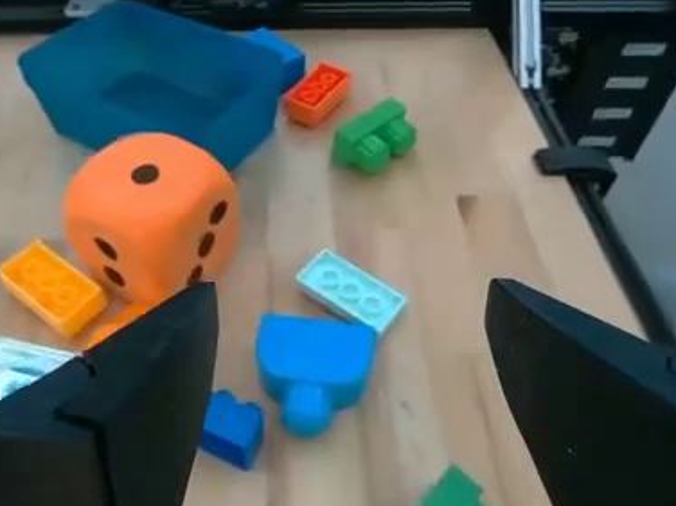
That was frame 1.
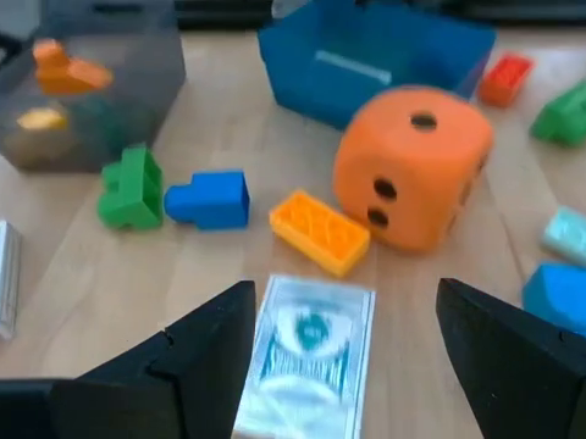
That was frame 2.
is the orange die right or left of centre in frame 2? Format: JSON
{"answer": "right"}

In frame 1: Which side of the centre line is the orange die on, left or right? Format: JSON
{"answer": "left"}

